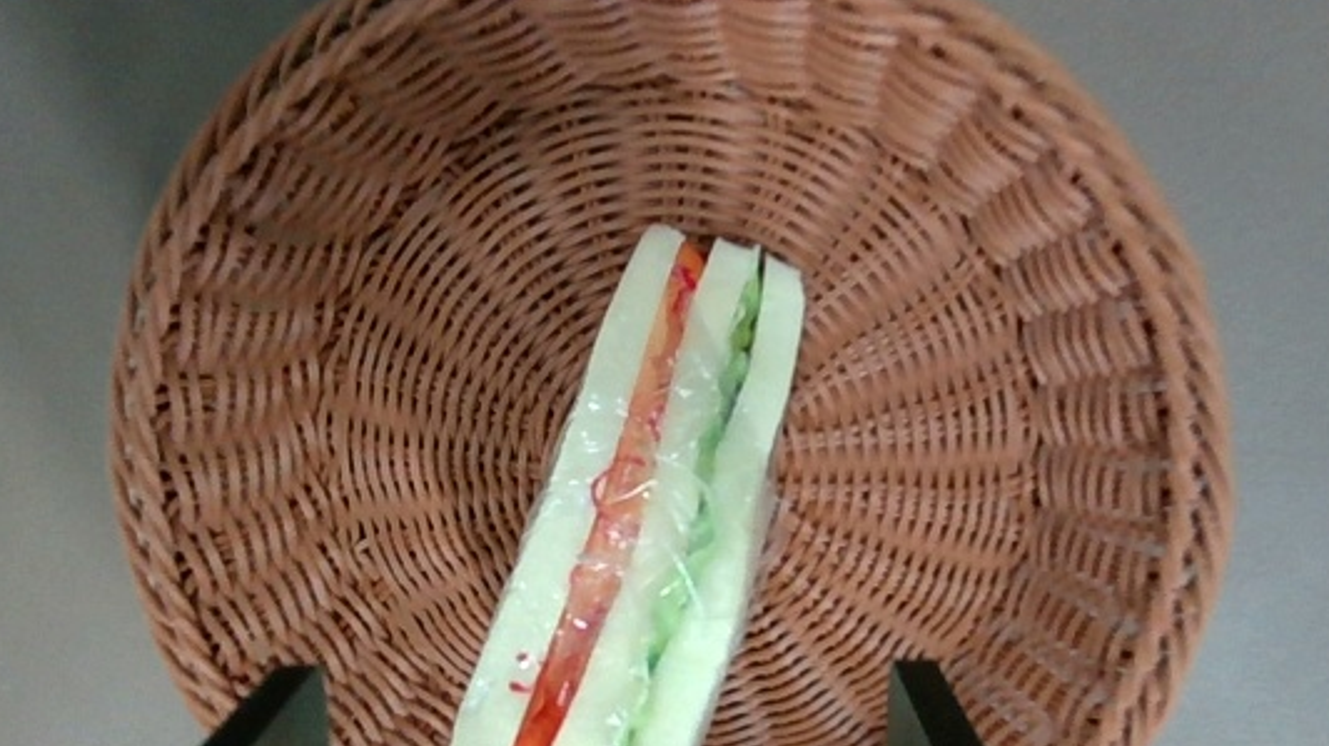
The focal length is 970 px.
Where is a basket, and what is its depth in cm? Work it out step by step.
Pixel: (976, 390)
Opposite edges: (173, 666), (1147, 182)
Span in the image = √((1147 - 173)² + (666 - 182)²) = 1088 px
Physical span ≈ 29.1 cm
Distance = focal length × physical span / span in the image = 970 × 29.1 / 1088 = 25.9 cm
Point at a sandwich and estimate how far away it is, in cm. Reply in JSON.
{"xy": [647, 537], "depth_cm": 21.2}
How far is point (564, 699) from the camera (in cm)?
18.9
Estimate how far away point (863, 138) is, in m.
0.27
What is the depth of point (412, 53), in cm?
24.5
